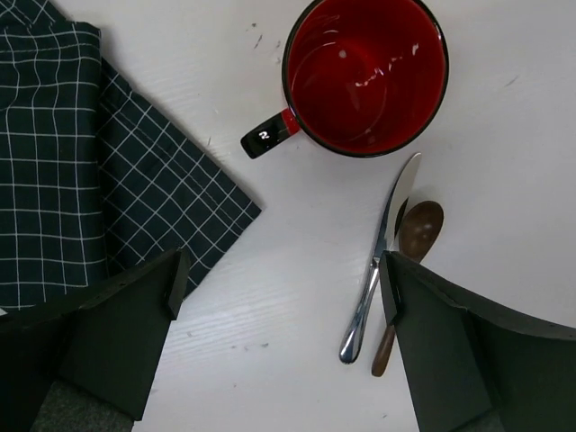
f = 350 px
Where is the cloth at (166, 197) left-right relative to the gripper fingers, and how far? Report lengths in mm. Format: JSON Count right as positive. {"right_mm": -92}
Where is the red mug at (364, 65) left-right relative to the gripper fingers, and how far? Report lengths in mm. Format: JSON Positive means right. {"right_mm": 55}
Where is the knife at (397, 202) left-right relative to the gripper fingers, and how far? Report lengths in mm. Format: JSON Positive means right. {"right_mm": 87}
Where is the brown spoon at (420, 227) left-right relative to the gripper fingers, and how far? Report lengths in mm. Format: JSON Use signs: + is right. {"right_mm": 102}
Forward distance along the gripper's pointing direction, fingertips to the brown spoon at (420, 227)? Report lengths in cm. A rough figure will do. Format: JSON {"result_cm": 9}
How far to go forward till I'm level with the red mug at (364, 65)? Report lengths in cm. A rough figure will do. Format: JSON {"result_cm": 17}
